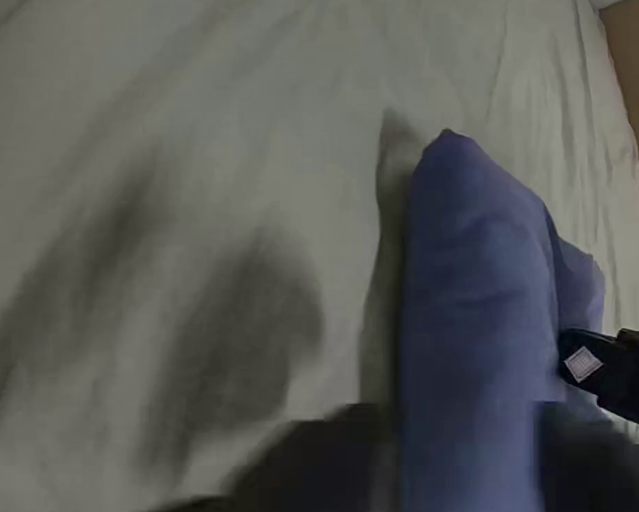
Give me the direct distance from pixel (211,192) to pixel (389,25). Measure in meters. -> Estimated: 0.150 meters.
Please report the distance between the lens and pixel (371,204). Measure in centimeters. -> Approximately 17.4 centimeters.
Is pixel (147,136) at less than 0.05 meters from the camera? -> nope
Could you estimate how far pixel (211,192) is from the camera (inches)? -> It's about 5.3 inches away.
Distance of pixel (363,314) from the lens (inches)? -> Depth: 6.3 inches.
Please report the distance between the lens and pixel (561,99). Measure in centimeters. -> Roughly 35.7 centimeters.
